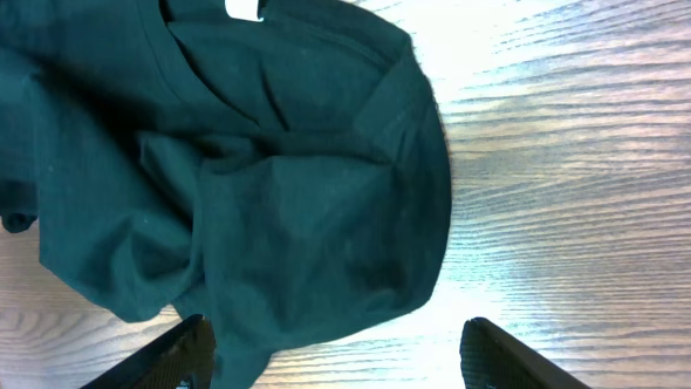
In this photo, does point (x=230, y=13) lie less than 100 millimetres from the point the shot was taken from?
no
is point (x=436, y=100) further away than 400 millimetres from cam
no
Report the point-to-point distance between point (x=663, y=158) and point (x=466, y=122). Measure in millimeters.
100 millimetres
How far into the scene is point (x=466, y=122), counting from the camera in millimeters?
222 millimetres
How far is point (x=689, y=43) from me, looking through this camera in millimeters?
185 millimetres
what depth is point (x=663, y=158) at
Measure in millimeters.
199 millimetres
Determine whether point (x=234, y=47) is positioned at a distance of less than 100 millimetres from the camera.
no
